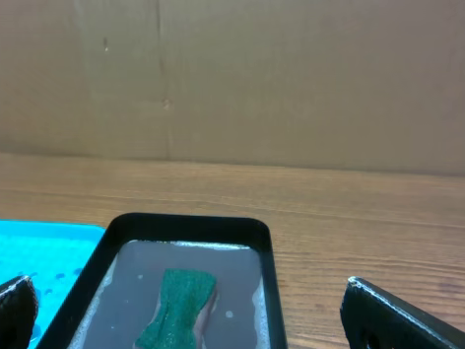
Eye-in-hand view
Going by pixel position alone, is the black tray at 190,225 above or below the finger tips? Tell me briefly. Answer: The black tray at 190,225 appears above the finger tips in the picture.
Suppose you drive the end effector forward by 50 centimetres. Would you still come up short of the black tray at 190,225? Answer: No.
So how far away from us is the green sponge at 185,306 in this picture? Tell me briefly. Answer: Approximately 29.2 centimetres.
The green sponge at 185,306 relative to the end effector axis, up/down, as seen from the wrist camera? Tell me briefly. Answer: You need 15.8 centimetres down.
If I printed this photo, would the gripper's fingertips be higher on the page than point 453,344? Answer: Yes.
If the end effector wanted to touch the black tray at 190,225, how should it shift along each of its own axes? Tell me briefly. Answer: You'd move 0.2 centimetres right, 15.0 centimetres down and 26.6 centimetres forward.
